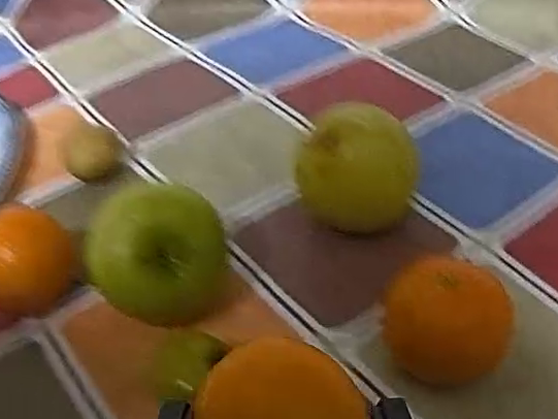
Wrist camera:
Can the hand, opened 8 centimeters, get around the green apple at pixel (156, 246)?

Yes.

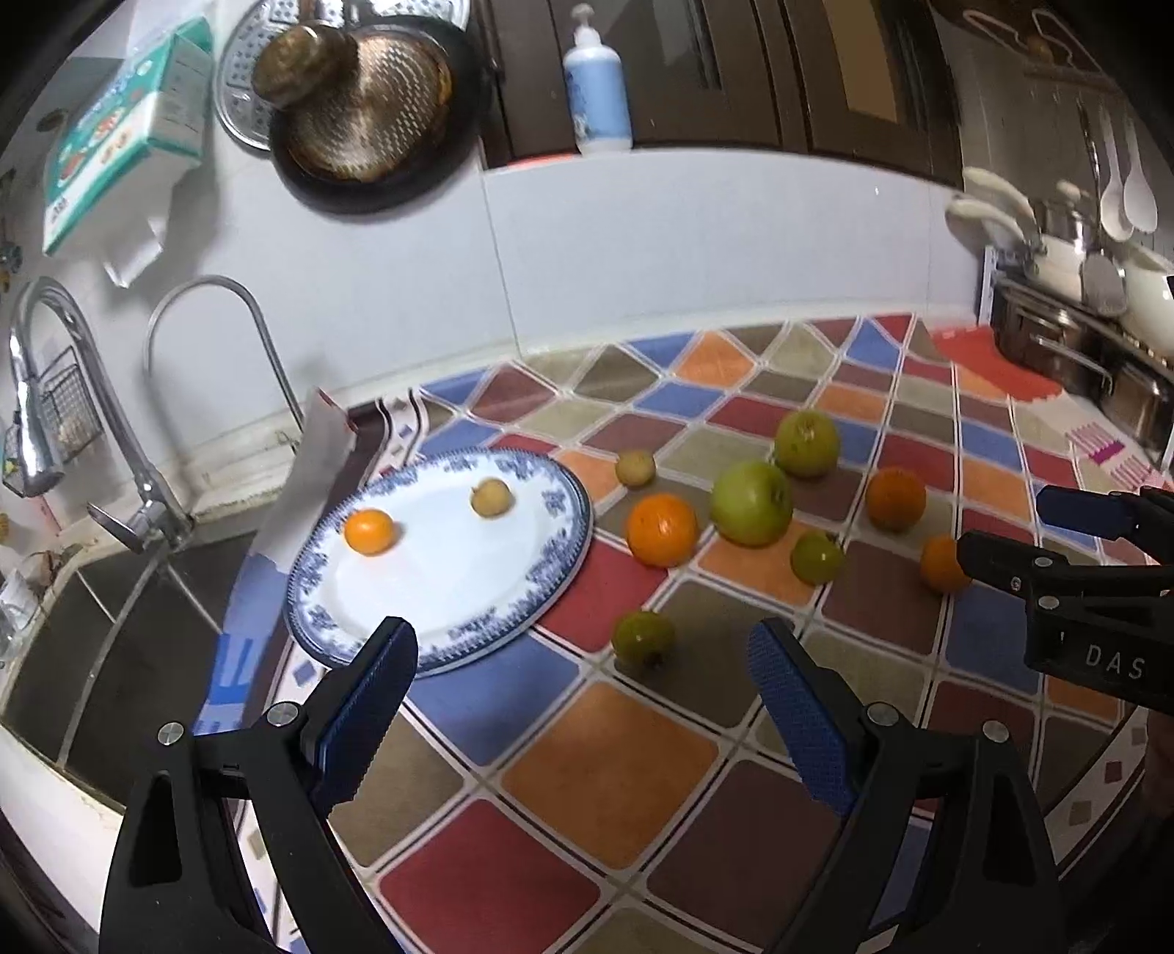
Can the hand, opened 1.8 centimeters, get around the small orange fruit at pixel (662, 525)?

No.

